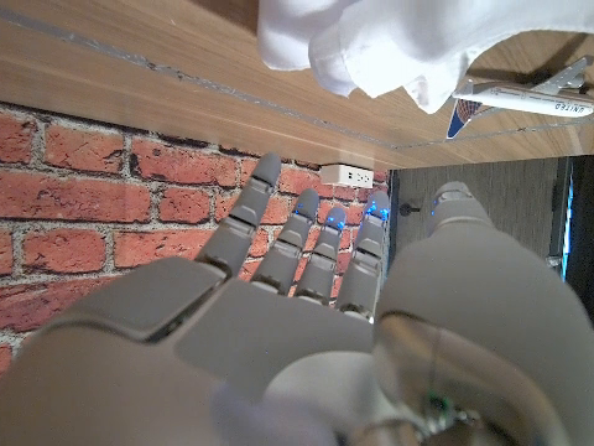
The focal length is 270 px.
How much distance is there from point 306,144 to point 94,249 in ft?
1.20

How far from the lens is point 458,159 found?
20.64 inches

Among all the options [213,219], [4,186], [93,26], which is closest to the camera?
[93,26]

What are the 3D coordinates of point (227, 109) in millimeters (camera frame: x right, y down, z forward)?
(-82, -127, 354)

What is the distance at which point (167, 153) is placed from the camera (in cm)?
52.2

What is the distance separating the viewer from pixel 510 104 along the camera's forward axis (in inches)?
8.09

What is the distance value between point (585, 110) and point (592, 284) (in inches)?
60.66

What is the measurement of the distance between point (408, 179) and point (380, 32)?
6.171ft

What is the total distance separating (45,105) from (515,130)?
1.976 ft

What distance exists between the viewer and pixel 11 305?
16.40 inches

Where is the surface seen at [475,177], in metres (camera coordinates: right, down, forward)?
(1.055, -0.246, 1.503)

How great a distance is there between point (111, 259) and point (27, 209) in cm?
11.2

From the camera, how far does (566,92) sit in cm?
20.4

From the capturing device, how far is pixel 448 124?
331mm

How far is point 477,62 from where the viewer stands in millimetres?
194

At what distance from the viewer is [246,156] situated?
61.2 centimetres

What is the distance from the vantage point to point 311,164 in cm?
72.3

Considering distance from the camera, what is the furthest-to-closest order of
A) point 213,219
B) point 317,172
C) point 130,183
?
point 317,172 > point 213,219 > point 130,183

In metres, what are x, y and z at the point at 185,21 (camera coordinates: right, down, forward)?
(-0.069, -0.118, 0.191)

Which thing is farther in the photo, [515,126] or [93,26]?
[515,126]

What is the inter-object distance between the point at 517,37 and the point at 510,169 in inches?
62.31

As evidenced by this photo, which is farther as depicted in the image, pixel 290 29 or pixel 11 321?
pixel 11 321

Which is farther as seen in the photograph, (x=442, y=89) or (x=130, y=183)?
(x=130, y=183)
